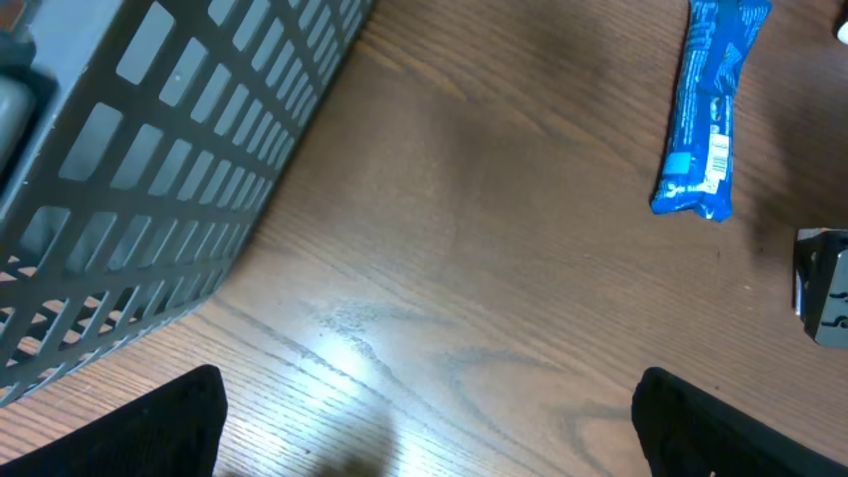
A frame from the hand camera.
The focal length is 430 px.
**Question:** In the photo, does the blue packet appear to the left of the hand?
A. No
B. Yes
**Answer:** A. No

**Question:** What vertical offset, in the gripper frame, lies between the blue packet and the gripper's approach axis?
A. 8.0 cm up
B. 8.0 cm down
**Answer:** A. 8.0 cm up

